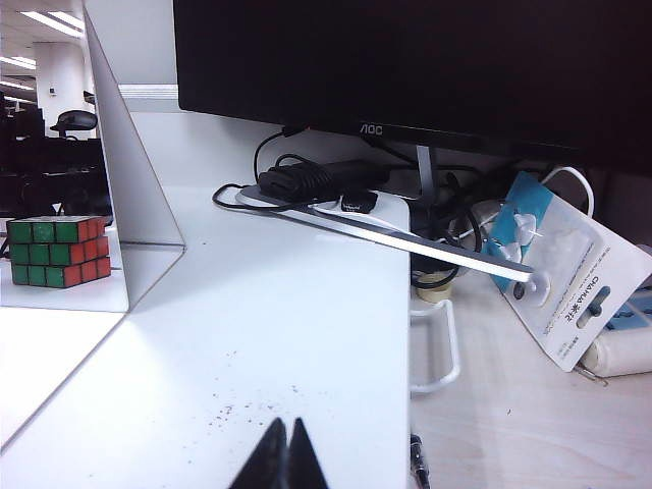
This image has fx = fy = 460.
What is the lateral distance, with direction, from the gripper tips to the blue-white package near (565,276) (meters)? Right 0.196m.
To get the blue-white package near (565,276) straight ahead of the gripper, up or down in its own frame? Down.
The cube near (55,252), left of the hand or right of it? Left.
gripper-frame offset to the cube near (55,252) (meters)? Left 0.211m / down 0.114m / forward 0.239m.
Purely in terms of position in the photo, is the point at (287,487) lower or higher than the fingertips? Lower.
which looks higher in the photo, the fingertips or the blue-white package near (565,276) The blue-white package near (565,276).
